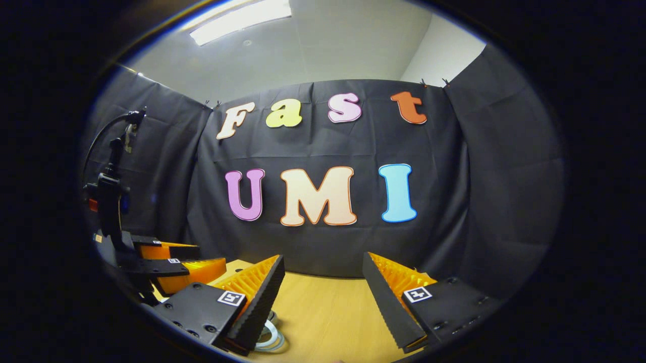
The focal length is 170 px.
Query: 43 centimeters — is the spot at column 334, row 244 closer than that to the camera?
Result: No
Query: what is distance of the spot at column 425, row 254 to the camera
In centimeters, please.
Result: 67.1 centimeters
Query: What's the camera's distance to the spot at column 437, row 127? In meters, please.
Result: 0.726 meters
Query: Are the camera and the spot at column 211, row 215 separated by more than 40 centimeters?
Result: Yes
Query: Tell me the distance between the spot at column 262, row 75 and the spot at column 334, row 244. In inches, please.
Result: 114.2 inches
